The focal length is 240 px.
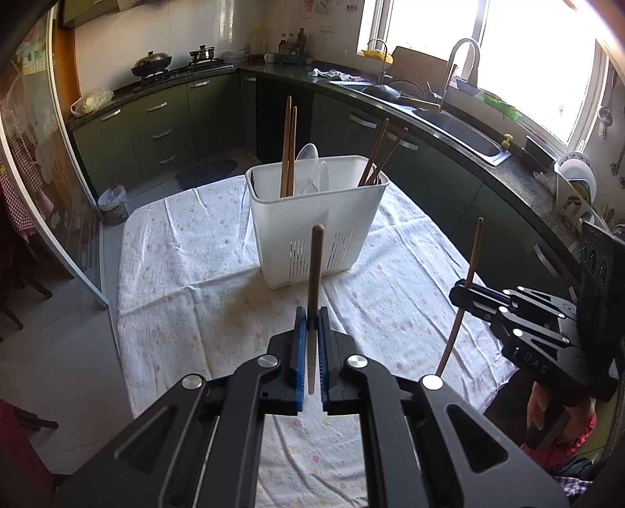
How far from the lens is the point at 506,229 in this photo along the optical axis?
52.7 centimetres

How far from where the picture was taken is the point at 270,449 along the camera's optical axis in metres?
0.198

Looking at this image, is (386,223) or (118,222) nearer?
(386,223)

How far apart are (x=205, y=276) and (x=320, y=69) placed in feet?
5.070

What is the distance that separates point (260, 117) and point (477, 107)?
131.5cm

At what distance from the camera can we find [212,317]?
294mm

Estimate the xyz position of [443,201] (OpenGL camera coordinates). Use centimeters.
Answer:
(43.3, 17.7, -68.3)

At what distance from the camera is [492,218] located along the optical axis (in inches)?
21.78

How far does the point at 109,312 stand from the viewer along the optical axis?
3.039 feet

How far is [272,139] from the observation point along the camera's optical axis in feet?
4.629

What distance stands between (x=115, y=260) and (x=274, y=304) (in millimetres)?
1415

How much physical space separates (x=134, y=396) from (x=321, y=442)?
23.7 centimetres

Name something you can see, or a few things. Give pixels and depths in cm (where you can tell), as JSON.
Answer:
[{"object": "sink", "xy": [461, 129], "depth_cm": 82.2}, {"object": "wooden chopstick", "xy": [315, 270]}, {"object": "white slotted utensil caddy", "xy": [316, 219], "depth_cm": 24.1}]

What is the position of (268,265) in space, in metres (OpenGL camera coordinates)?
(-0.050, -0.011, -0.281)

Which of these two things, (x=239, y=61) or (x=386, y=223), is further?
(x=239, y=61)

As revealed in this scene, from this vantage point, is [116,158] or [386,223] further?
[116,158]

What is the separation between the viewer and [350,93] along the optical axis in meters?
0.791

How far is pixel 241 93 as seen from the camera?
1.455 metres
